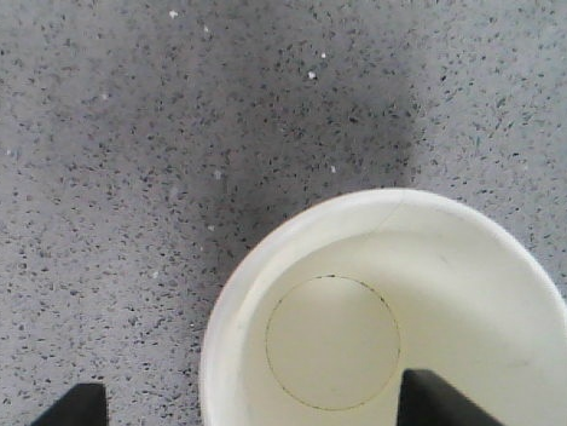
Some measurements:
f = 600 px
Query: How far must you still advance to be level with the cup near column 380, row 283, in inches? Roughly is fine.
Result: Depth-wise, along the approach, the cup near column 380, row 283 lies in front of the fingers by 4 in.
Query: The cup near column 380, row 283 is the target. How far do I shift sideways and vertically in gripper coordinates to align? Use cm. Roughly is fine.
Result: Aligning the claw with the cup near column 380, row 283 in gripper coordinates takes 5 cm to the right and 2 cm down.
